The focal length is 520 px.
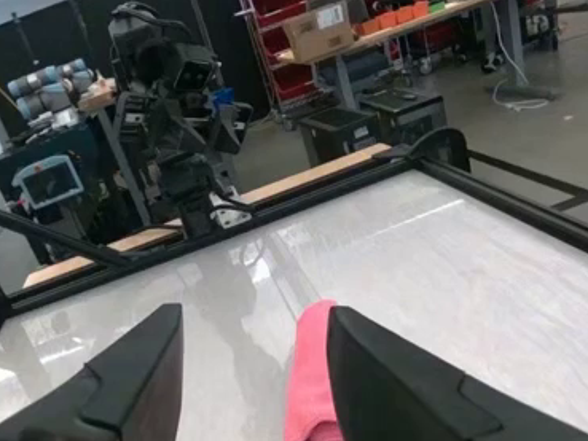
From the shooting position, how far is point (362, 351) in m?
0.088

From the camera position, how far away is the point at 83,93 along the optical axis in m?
2.672

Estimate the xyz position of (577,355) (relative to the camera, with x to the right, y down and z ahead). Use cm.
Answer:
(22.4, 10.9, 44.9)

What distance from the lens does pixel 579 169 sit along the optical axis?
7.764 ft

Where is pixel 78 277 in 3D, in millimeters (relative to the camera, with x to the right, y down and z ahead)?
(-366, 97, 828)

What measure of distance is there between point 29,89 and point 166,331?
2.748 meters

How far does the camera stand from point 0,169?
95.67 inches

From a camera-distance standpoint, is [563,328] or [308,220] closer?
[563,328]

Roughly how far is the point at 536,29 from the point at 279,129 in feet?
6.385

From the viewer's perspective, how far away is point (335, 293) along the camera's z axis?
61.5cm

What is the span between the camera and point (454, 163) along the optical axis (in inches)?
34.29

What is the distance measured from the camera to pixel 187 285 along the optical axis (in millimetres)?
724

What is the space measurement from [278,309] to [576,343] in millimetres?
292

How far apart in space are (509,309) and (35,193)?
244.1 centimetres

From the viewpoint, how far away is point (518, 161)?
8.479 ft

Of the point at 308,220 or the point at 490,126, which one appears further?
the point at 490,126

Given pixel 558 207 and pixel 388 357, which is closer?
pixel 388 357

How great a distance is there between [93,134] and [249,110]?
6.842 feet

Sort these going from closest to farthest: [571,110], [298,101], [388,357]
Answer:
[388,357] < [571,110] < [298,101]

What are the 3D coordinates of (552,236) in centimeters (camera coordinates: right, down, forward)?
(27.5, 1.8, 60.7)

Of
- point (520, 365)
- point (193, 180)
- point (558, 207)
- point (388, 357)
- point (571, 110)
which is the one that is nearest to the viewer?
point (388, 357)

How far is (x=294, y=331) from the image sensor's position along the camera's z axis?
0.568 metres

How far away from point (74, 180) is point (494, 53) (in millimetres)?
3053
